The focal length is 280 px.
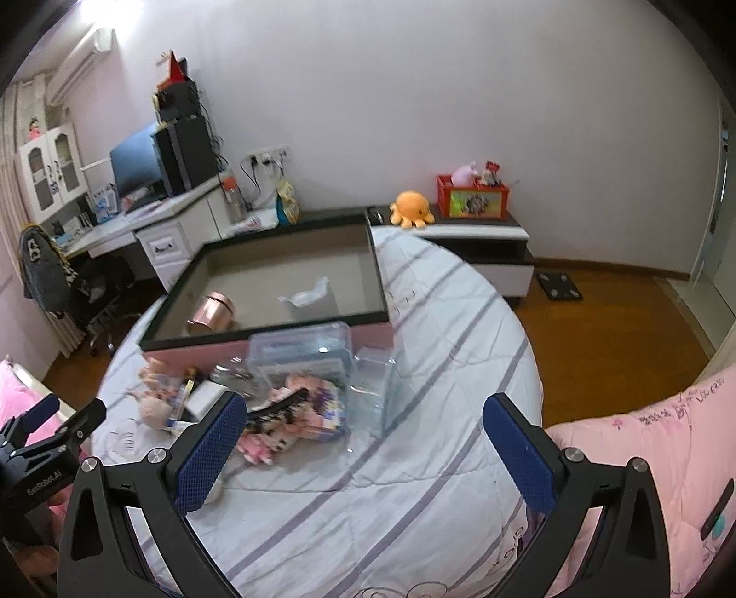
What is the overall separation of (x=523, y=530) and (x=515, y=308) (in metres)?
1.334

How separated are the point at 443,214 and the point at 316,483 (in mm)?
1265

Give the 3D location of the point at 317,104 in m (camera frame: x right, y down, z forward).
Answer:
(-0.219, -1.017, 1.083)

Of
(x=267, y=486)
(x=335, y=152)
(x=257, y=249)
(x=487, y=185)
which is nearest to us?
(x=267, y=486)

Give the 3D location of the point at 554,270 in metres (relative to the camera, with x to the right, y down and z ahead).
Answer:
(1.221, -0.288, 1.497)

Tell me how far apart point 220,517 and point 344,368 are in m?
0.166

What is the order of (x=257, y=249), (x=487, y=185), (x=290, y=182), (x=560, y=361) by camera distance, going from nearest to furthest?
(x=257, y=249) → (x=560, y=361) → (x=487, y=185) → (x=290, y=182)

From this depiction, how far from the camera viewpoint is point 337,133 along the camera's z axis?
3.872 feet

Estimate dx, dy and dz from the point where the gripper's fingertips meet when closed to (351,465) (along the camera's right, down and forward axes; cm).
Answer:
(-1.0, 7.8, 6.6)

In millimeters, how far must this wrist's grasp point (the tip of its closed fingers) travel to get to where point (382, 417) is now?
107

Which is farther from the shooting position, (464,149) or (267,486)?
(464,149)

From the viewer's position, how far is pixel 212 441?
0.254 ft

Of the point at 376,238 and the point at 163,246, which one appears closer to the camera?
the point at 376,238

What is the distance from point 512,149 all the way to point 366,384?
148.2 centimetres

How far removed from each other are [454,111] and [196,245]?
1.369 meters

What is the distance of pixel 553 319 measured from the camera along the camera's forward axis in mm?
1205

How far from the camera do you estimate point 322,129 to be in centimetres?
116.9

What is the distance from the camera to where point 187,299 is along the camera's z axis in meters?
0.357

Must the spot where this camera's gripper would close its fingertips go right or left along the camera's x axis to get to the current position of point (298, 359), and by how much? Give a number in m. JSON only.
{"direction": "left", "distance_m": 0.051}

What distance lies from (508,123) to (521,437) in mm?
1545

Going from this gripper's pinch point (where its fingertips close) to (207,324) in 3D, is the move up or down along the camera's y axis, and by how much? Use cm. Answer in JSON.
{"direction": "up", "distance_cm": 2.7}

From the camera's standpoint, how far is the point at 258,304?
1.165 feet

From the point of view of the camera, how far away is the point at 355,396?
24.2cm

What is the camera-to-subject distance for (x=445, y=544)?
13.8 centimetres

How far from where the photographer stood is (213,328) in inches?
11.10

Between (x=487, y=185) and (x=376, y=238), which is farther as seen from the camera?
(x=487, y=185)

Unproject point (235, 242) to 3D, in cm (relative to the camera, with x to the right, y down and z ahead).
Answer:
(-20.6, -11.8, 41.9)
